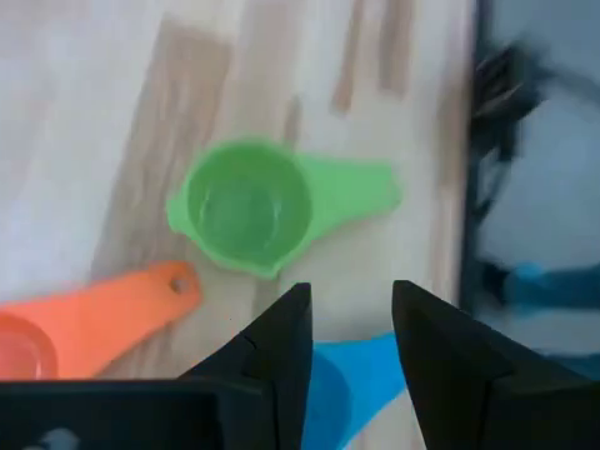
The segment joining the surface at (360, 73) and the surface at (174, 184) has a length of 6 inches.
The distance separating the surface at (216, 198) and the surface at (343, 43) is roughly 6 inches.
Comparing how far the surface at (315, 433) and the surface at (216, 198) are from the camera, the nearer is the surface at (315, 433).
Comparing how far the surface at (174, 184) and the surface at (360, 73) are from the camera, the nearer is the surface at (174, 184).
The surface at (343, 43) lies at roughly 12 inches from the camera.
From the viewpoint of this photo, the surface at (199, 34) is 11 inches away.
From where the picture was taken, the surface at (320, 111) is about 12 inches away.
